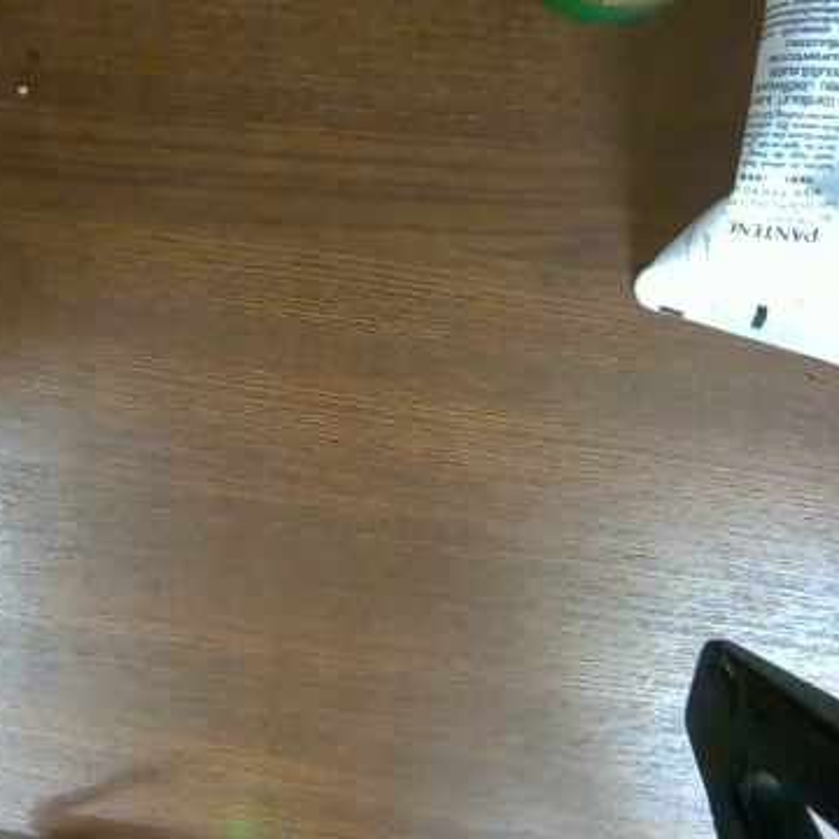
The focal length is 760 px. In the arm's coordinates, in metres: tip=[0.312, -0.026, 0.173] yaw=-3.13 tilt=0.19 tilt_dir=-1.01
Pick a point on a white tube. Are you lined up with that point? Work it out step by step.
White tube: at (781, 269)
Spot straight below the gripper: (370, 367)
Error right in the picture ≈ 0.112 m
Error up in the picture ≈ 0.042 m
Picture right, in the arm's axes = (cos(yaw), sin(yaw)) = (cos(-3.13), sin(-3.13)) = (-1.000, -0.012)
Picture up, in the arm's axes = (-sin(yaw), cos(yaw)) = (0.012, -1.000)
Move = error right × picture right + error up × picture up = 0.112 × (-1.000, -0.012) + 0.042 × (0.012, -1.000) = (-0.111, -0.043) m
Goal = tip + move = (0.312, -0.026) + (-0.111, -0.043) = (0.201, -0.069) m
Length of the move = √((-0.111)² + (-0.043)²) = 0.119 m
Lined up (within 0.02 m)? 0.119 ≥ 0.02, so no
